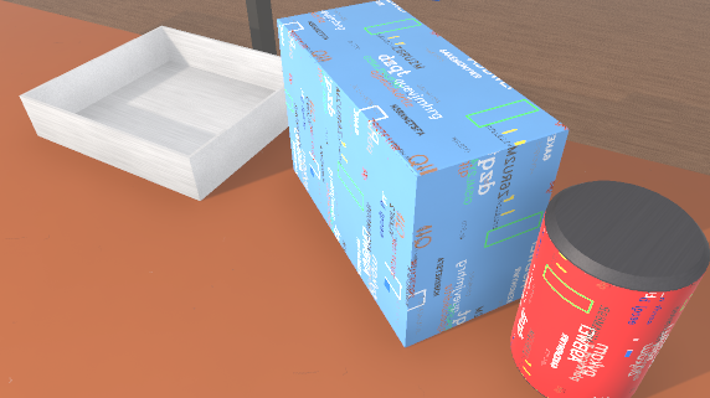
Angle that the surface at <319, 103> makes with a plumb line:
0°
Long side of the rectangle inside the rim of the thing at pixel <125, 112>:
19 centimeters
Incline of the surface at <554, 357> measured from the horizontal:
90°
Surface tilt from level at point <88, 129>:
89°
